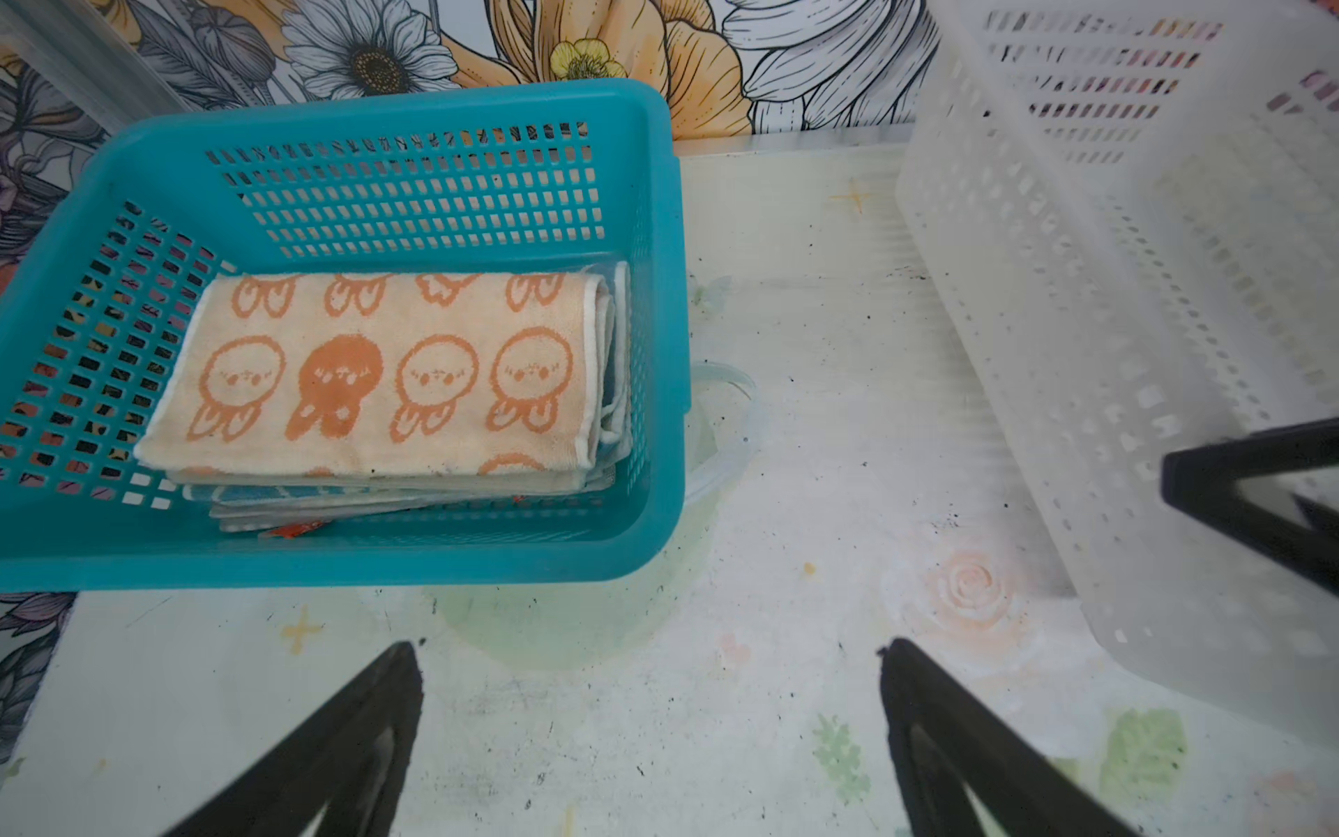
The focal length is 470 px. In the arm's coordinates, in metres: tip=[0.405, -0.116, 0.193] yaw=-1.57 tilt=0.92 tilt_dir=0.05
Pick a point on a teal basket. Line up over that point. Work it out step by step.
Teal basket: pixel (363, 109)
Going straight down, the gripper lands at: (673, 659)
Gap right in the image ≈ -0.177 m
Gap up in the image ≈ 0.282 m
Image right, in the arm's axes = (cos(yaw), sin(yaw)) = (cos(-1.57), sin(-1.57)) = (0.001, -1.000)
Image up, in the arm's axes = (-sin(yaw), cos(yaw)) = (1.000, 0.001)
Move = gap right × image right + gap up × image up = -0.177 × (0.001, -1.000) + 0.282 × (1.000, 0.001) = (0.282, 0.177) m
Target = tip + move = (0.405, -0.116) + (0.282, 0.177) = (0.687, 0.061) m
Distance to move = √(0.282² + 0.177²) = 0.333 m
Lined up before the move (within 0.02 m)? 0.333 ≥ 0.02, so no
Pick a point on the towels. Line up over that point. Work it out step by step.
Towels: pixel (377, 405)
Going straight down, the gripper lands at: (673, 659)
Gap right in the image ≈ -0.167 m
Gap up in the image ≈ 0.125 m
Image right, in the arm's axes = (cos(yaw), sin(yaw)) = (cos(-1.57), sin(-1.57)) = (0.001, -1.000)
Image up, in the arm's axes = (-sin(yaw), cos(yaw)) = (1.000, 0.001)
Move = gap right × image right + gap up × image up = -0.167 × (0.001, -1.000) + 0.125 × (1.000, 0.001) = (0.125, 0.167) m
Target = tip + move = (0.405, -0.116) + (0.125, 0.167) = (0.530, 0.051) m
Distance to move = √(0.125² + 0.167²) = 0.209 m
Lined up before the move (within 0.02 m)? 0.209 ≥ 0.02, so no
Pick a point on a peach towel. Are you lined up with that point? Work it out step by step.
Peach towel: pixel (434, 319)
Going straight down, the gripper lands at: (673, 659)
Gap right in the image ≈ -0.140 m
Gap up in the image ≈ 0.176 m
Image right, in the arm's axes = (cos(yaw), sin(yaw)) = (cos(-1.57), sin(-1.57)) = (0.001, -1.000)
Image up, in the arm's axes = (-sin(yaw), cos(yaw)) = (1.000, 0.001)
Move = gap right × image right + gap up × image up = -0.140 × (0.001, -1.000) + 0.176 × (1.000, 0.001) = (0.176, 0.140) m
Target = tip + move = (0.405, -0.116) + (0.176, 0.140) = (0.581, 0.024) m
Distance to move = √(0.176² + 0.140²) = 0.225 m
Lined up (within 0.02 m)? 0.225 ≥ 0.02, so no
